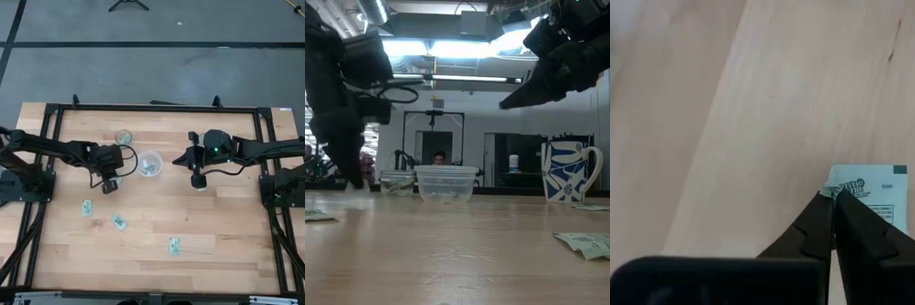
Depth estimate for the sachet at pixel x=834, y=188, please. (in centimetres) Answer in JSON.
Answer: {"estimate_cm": 11}
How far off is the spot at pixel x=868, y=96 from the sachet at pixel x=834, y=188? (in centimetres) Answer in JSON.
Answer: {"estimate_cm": 5}
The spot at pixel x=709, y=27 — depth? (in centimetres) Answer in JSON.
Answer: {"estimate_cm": 13}
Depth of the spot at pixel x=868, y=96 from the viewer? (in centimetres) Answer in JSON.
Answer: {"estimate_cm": 12}
